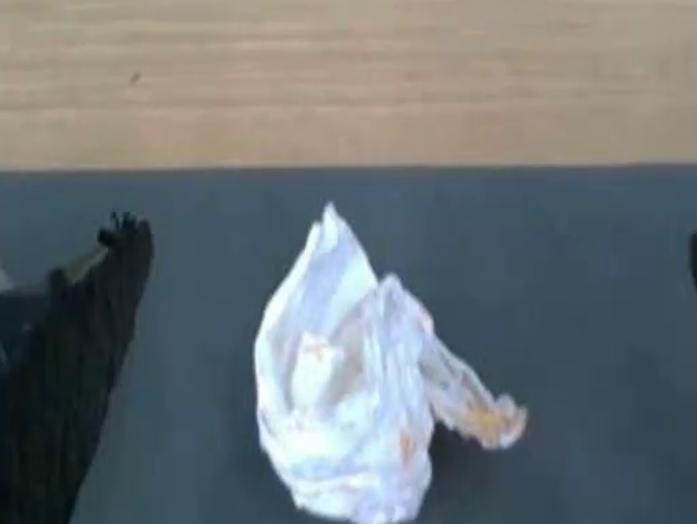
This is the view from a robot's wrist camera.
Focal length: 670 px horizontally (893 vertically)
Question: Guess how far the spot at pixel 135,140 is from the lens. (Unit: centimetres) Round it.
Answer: I'd estimate 22 cm.

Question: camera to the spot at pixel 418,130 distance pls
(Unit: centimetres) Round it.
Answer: Approximately 24 cm.

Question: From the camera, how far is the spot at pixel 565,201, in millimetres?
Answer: Somewhere near 235 mm.

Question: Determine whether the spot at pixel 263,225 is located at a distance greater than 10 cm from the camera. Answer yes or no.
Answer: yes

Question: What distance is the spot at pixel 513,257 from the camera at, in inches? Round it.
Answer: It's about 9 in away.

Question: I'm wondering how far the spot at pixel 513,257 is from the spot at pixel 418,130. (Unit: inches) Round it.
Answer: My estimate is 2 in.

